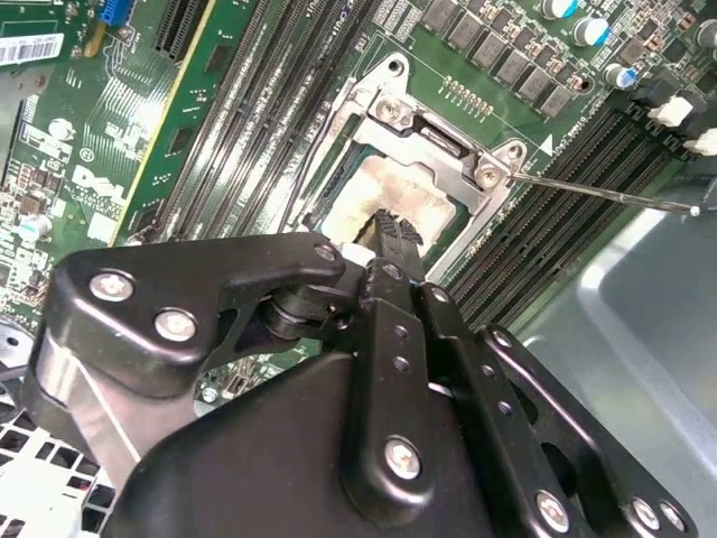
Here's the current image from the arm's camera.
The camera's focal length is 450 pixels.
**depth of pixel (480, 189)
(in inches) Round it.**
7 inches

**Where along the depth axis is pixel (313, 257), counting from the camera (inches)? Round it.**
4 inches

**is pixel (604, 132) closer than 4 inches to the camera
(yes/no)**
No

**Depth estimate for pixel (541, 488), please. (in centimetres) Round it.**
7 centimetres

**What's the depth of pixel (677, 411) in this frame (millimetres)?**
140 millimetres

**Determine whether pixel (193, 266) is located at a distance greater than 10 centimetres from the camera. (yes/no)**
No

